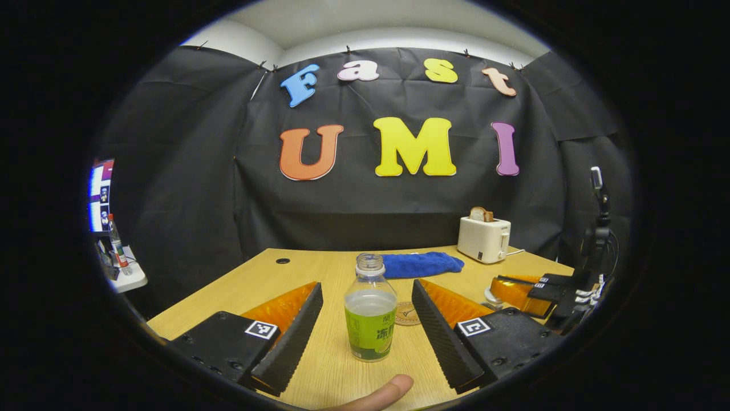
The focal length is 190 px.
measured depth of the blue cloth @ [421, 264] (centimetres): 48.7
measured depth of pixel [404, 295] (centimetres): 36.9
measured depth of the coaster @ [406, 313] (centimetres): 28.0
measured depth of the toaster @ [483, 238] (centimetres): 49.7
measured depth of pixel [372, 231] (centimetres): 68.8
